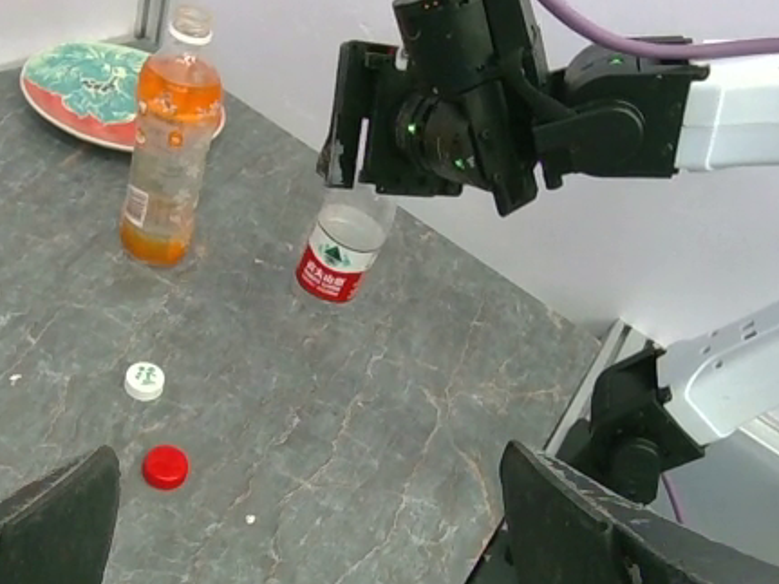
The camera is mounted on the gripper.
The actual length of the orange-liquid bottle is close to 21.6 cm.
